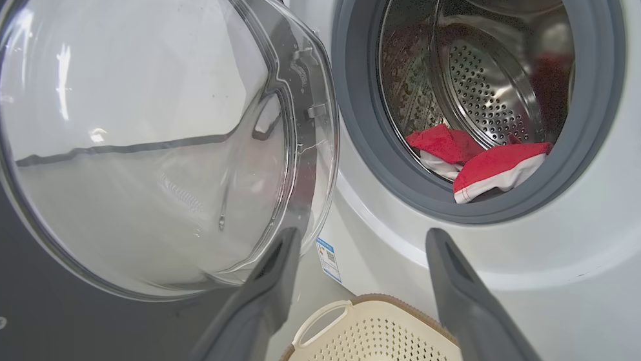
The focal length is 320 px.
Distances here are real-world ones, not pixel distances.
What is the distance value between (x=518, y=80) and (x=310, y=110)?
505mm

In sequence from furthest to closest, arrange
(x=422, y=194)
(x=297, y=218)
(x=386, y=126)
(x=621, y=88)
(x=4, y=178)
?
(x=386, y=126) → (x=422, y=194) → (x=297, y=218) → (x=621, y=88) → (x=4, y=178)

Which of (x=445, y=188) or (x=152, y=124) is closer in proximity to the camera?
(x=152, y=124)

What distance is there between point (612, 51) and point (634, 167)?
94mm

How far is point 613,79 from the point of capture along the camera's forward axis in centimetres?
21.2

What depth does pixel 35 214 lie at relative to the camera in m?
0.19

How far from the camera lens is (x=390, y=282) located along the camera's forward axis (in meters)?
0.54

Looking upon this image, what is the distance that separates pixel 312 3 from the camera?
1.454 feet

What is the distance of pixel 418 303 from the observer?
503 millimetres

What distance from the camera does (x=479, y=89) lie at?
0.64m

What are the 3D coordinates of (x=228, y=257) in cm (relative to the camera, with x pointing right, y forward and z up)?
(-7.9, 28.3, -6.8)

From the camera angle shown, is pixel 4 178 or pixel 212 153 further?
pixel 212 153

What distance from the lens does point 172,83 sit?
23.6 cm

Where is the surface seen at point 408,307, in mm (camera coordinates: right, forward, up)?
(140, 486, -202)

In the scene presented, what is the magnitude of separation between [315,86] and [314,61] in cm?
2.4

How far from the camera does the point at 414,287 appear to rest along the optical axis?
0.49m

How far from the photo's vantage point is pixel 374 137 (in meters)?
0.49

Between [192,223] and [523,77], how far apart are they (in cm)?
65.0

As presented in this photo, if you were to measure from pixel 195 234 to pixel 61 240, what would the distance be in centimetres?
8.1

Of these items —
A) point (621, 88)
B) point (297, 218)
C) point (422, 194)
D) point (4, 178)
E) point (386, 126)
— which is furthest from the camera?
point (386, 126)

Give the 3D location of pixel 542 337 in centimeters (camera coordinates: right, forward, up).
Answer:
(25.5, 32.9, -18.1)

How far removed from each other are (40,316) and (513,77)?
748mm
